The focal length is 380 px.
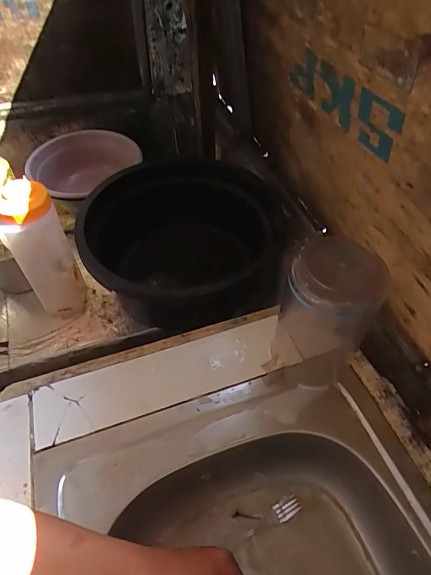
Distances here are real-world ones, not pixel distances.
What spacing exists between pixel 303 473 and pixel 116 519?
27.5cm

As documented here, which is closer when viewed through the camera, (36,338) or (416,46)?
(416,46)

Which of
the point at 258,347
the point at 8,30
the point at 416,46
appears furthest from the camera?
the point at 8,30

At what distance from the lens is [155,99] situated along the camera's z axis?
1.21 metres

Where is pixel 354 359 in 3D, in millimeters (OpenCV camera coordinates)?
(213, 111, 577)

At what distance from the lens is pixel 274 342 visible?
57.6 cm

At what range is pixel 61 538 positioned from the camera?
353 mm

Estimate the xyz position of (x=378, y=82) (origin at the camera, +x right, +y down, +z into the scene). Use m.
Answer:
(0.196, -0.247, 0.453)

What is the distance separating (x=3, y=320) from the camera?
2.819ft

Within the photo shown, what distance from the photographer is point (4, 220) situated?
667 mm

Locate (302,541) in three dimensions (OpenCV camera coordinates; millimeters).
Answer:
(121, 354, 524)

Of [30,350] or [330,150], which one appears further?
[30,350]

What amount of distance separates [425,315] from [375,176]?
0.667 feet

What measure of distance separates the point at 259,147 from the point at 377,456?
0.79 metres

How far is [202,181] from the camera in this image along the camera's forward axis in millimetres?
927

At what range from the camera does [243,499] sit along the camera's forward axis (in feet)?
1.80

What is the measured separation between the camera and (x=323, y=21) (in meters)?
0.51

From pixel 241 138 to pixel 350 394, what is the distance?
0.75 metres

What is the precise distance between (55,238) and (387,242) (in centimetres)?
64.1

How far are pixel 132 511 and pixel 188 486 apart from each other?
0.276 feet

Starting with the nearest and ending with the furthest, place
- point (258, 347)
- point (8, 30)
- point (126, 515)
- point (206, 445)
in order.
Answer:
point (126, 515), point (206, 445), point (258, 347), point (8, 30)

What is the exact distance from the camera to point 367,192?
548mm

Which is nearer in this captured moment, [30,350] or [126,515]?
[126,515]
